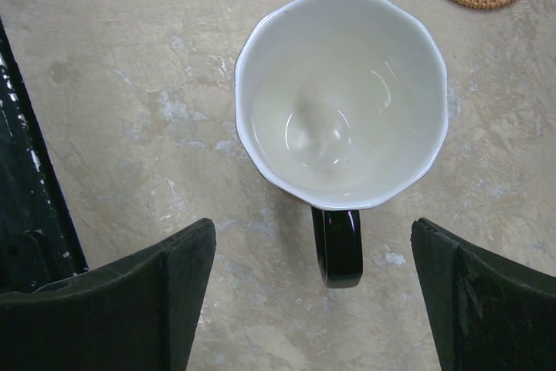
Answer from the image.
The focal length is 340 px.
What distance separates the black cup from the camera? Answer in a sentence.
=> The black cup has a depth from the camera of 5.6 inches.
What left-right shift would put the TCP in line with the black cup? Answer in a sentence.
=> The left/right displacement of the black cup relative to the tool tip is 0.4 inches to the right.
